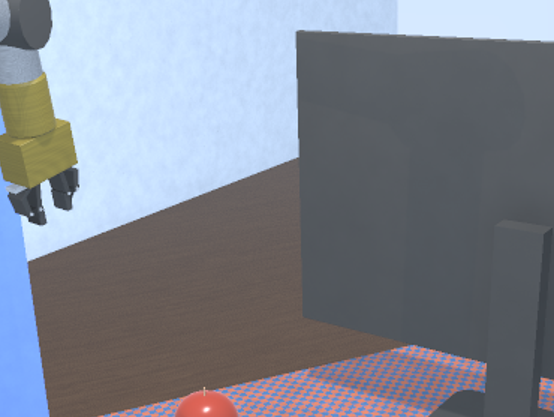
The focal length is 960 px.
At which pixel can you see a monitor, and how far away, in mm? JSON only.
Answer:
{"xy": [526, 219], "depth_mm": 1063}

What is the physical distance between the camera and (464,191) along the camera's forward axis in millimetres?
1098

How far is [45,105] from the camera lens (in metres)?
1.154

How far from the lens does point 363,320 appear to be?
1228mm

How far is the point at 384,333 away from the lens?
1.214 m

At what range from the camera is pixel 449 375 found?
132.3 cm
